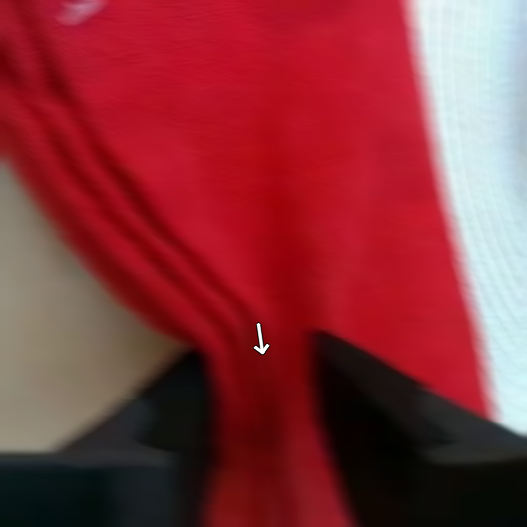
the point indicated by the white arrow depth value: 4.3 inches
